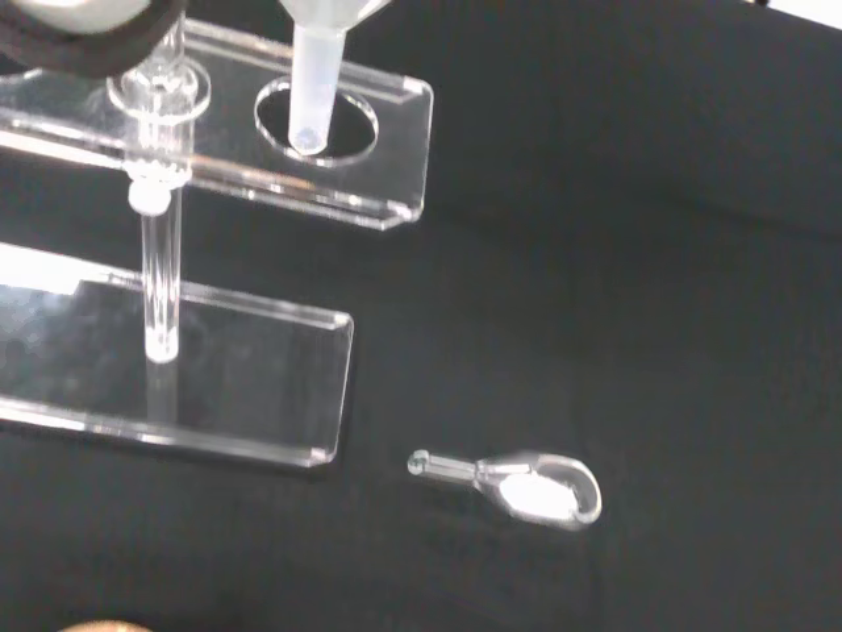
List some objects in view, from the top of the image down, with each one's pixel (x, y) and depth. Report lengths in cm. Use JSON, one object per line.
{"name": "clear glass tube", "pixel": [161, 233], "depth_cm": 35.1}
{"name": "clear glass tube", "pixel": [424, 464], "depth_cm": 42.9}
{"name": "clear glass dropper bulb", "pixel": [553, 490], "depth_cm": 43.6}

